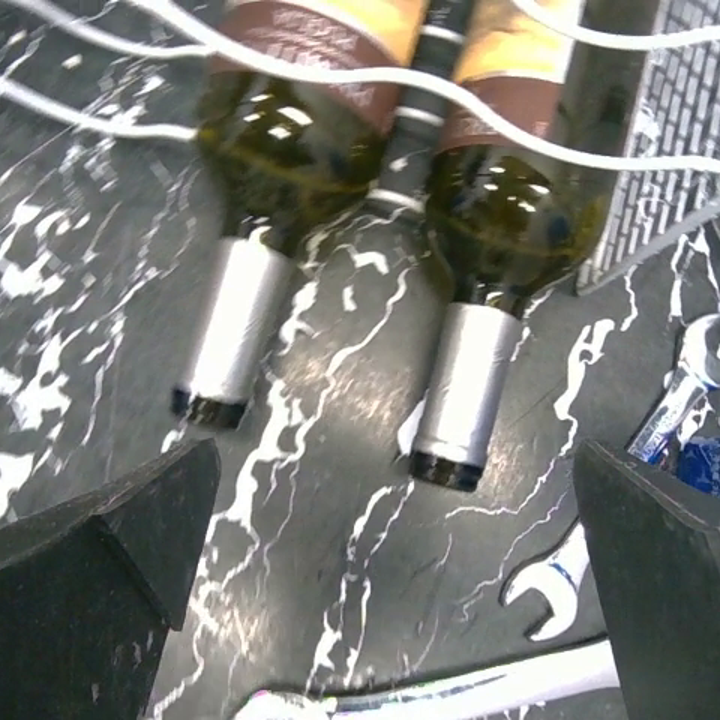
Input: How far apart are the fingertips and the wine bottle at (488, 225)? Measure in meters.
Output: 0.117 metres, roughly.
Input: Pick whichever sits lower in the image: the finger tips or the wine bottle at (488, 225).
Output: In the image, the finger tips appear lower than the wine bottle at (488, 225).
